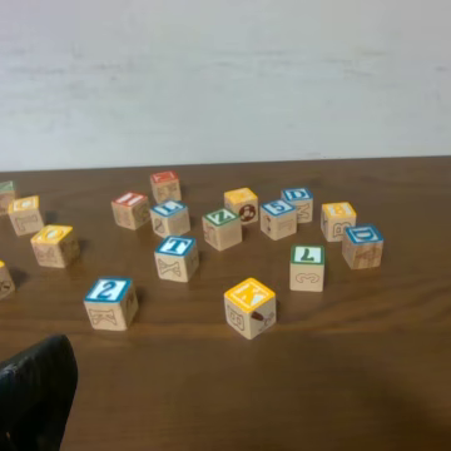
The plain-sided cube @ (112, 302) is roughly 0.040 metres across.
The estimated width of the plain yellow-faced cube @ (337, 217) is 0.036 metres.
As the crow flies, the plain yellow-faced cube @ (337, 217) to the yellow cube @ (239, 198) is 0.111 metres.
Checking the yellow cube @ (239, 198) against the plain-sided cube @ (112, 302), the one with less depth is the plain-sided cube.
